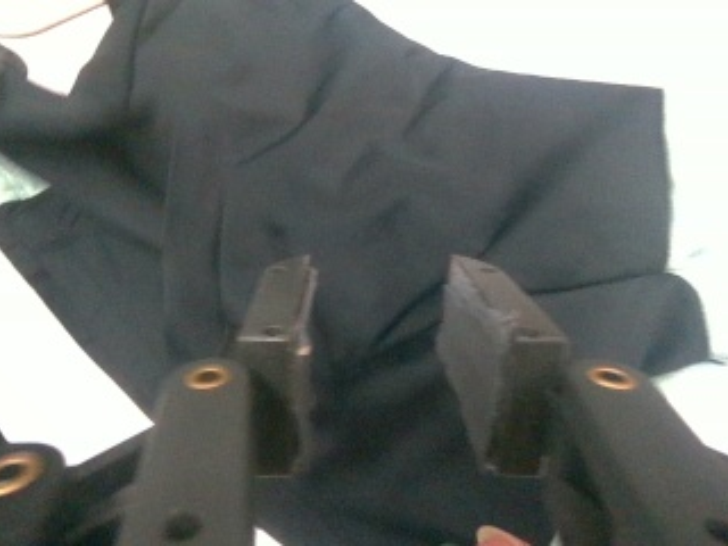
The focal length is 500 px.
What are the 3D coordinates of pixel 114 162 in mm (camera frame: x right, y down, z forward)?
(-128, -57, 244)

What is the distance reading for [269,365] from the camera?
73 mm

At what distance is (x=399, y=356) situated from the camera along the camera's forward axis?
193 millimetres

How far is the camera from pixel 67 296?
211 millimetres

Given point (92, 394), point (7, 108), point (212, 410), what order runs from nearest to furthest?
point (212, 410) < point (92, 394) < point (7, 108)

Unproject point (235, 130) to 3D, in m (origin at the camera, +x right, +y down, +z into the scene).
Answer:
(-0.065, -0.072, 0.245)

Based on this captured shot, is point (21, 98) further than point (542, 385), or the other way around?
point (21, 98)

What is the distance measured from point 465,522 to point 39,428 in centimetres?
15.9

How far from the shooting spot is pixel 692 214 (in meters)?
0.236

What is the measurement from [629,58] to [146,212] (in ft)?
0.964

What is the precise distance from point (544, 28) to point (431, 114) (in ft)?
0.482

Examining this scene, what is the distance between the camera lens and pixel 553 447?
0.248ft

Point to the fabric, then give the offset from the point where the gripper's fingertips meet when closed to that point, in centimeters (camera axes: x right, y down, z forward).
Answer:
[417,160], offset (2.4, -6.1, 11.9)

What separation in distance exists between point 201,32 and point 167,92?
0.142 ft

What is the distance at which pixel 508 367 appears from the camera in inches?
2.99

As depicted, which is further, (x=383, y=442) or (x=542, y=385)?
(x=383, y=442)

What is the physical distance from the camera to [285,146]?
0.795ft

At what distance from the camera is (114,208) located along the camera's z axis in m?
0.232
